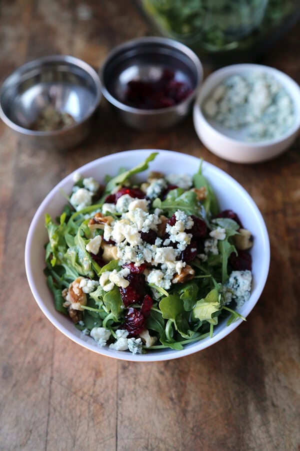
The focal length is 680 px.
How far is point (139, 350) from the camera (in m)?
0.434
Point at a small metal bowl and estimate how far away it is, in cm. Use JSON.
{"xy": [149, 69], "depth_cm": 61.1}
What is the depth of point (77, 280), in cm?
44.6
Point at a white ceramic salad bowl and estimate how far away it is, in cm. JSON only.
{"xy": [167, 165], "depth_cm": 50.1}
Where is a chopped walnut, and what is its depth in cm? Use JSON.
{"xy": [75, 295], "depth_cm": 44.4}
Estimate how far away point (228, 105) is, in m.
0.575
